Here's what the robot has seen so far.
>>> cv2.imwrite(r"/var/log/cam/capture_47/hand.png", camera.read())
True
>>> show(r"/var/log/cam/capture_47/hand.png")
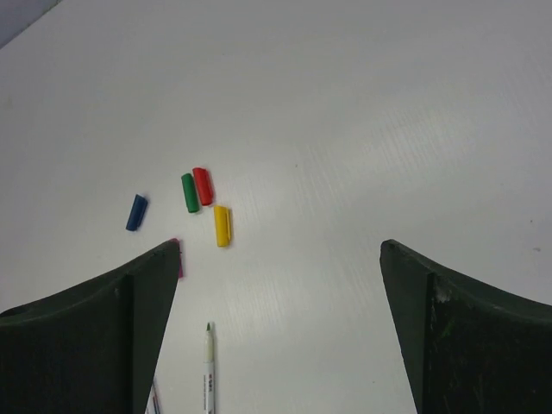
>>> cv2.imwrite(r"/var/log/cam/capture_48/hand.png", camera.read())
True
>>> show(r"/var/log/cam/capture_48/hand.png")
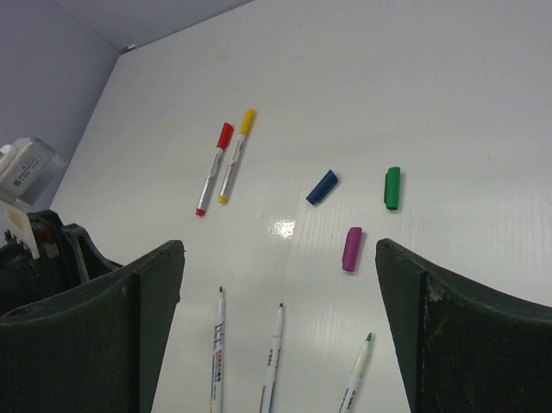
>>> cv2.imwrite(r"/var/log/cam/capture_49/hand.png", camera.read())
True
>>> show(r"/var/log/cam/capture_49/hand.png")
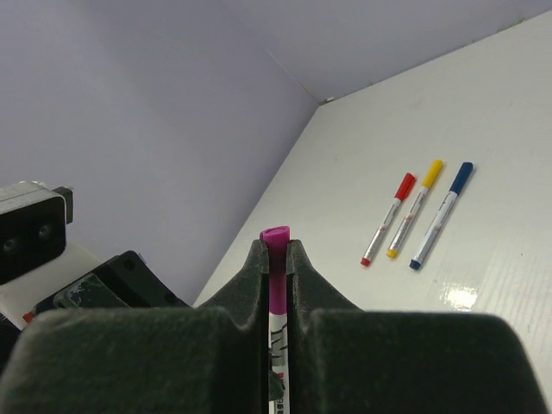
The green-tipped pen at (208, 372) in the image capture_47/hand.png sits 12.6 in from the camera.
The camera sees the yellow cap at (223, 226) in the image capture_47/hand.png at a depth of 13.2 in.
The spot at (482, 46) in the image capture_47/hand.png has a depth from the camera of 10.6 in.
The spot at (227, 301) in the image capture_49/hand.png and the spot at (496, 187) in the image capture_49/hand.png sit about 14.3 in from each other.
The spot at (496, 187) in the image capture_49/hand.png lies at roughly 13.9 in from the camera.
